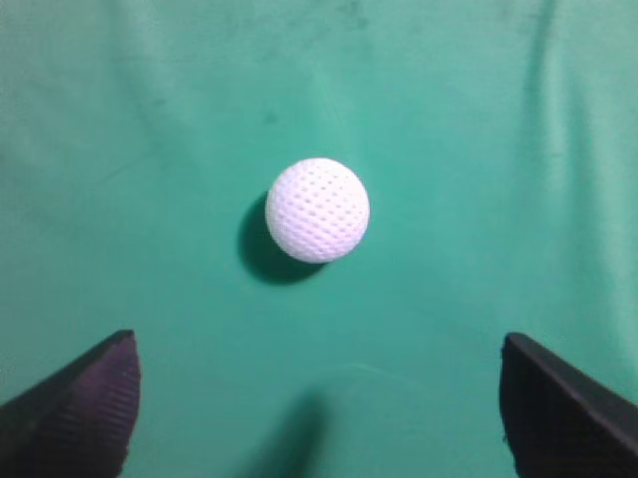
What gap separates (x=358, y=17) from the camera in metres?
0.198

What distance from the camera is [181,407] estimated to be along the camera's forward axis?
8.84 inches

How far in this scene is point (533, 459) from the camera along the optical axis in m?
0.102

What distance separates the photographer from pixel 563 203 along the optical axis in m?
0.205

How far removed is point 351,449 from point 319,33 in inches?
7.23

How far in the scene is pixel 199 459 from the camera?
0.748 feet

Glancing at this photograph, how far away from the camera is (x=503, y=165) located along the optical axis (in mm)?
204

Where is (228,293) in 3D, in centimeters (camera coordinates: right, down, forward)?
(-4.1, 3.2, 21.6)

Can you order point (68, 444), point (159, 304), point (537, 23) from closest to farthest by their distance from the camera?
point (68, 444) → point (537, 23) → point (159, 304)

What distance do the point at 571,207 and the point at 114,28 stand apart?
7.97 inches

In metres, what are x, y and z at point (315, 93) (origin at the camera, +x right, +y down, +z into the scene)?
(-0.002, -0.053, 0.203)

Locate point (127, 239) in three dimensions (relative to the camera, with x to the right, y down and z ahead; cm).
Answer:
(-8.5, 0.8, 21.4)

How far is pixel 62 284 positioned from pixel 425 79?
0.180 m

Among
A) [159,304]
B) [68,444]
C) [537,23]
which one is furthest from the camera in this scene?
[159,304]

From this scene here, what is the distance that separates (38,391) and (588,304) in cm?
20.6

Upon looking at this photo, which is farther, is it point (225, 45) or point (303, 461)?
point (303, 461)

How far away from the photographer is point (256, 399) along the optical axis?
0.732 ft

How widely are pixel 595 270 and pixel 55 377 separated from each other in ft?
0.666

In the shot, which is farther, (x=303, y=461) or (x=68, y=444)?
(x=303, y=461)

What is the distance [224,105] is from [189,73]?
0.019 metres

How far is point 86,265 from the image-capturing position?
0.710ft

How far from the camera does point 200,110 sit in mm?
205
